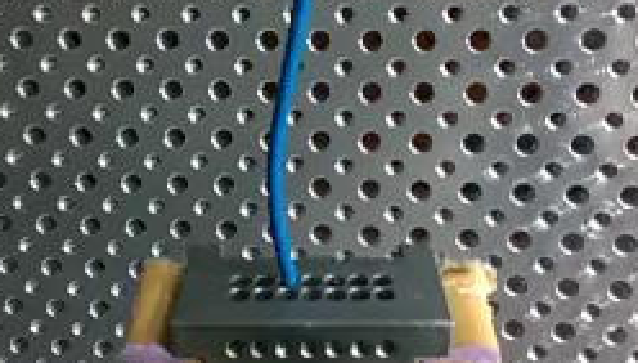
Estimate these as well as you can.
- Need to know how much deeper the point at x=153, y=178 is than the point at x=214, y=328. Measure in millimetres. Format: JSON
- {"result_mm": 204}
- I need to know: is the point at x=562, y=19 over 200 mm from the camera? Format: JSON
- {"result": true}
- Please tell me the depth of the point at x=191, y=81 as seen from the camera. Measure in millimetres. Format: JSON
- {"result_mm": 307}
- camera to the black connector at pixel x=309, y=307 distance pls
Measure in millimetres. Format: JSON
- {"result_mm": 121}
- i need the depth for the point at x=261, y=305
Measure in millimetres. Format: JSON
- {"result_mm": 122}
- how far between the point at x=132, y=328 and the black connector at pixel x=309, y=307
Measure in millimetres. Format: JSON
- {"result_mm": 29}
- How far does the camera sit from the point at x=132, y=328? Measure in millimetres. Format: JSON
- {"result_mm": 124}
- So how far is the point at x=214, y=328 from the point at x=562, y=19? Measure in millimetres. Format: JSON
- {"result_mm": 214}
